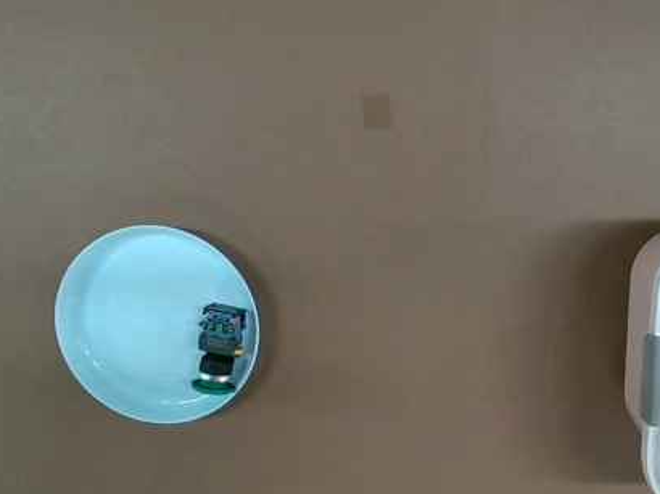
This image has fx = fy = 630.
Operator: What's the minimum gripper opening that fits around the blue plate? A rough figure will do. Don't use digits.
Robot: One hundred eighty-six millimetres.
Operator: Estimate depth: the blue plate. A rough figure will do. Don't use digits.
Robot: Five hundred seventy-three millimetres.
